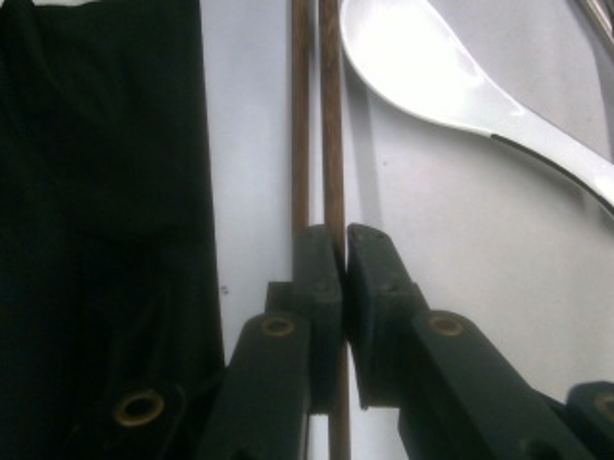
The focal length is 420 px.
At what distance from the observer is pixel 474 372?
5.8 cm

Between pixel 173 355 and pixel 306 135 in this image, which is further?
pixel 173 355

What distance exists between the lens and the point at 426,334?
0.066 m

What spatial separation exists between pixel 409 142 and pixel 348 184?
28 millimetres

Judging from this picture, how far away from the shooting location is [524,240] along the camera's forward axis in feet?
0.495

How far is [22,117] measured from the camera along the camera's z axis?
0.612 ft

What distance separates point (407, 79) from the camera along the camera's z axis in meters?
0.144

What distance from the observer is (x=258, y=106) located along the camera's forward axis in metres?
0.154

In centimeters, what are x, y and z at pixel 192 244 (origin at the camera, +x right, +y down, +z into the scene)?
(-5.6, 0.7, 20.5)

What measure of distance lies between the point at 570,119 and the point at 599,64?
0.026 meters

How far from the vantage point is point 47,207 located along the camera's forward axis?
173 mm

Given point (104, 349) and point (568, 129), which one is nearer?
point (568, 129)

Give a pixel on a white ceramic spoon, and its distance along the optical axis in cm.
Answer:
(472,106), 14.5 cm

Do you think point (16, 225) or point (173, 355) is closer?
point (16, 225)

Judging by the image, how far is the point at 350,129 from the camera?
154 mm

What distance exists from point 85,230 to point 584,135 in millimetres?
213

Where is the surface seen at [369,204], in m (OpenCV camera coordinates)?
(0.022, -0.009, 0.150)

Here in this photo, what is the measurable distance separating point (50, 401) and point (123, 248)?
70 mm
